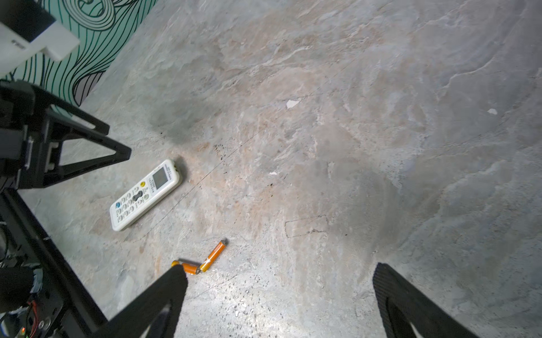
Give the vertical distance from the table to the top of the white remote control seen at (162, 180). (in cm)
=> 2.4
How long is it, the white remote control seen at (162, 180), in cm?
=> 13.8
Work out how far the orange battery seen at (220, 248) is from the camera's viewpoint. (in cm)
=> 25.4
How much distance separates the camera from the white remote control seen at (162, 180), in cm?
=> 30.4
